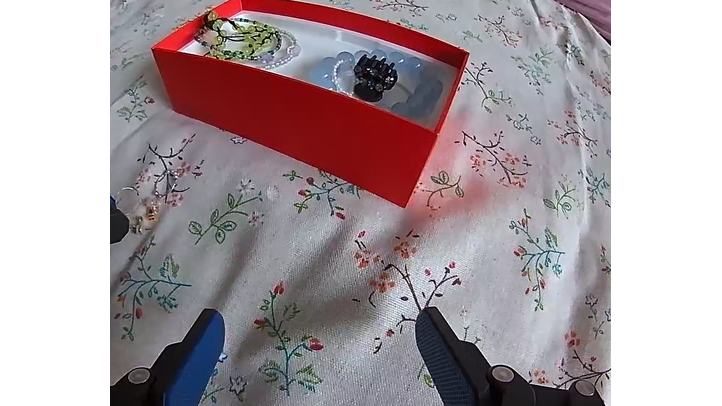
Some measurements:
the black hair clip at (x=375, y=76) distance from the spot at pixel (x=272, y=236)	10 cm
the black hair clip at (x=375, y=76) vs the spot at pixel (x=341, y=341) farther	the black hair clip at (x=375, y=76)
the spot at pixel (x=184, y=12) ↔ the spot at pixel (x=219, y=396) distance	37 cm
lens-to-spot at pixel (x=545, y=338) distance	13 cm
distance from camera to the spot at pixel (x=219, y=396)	11 cm
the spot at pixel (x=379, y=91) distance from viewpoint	16 cm
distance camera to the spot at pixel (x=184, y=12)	27 cm
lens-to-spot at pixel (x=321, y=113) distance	14 cm
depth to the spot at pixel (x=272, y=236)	15 cm
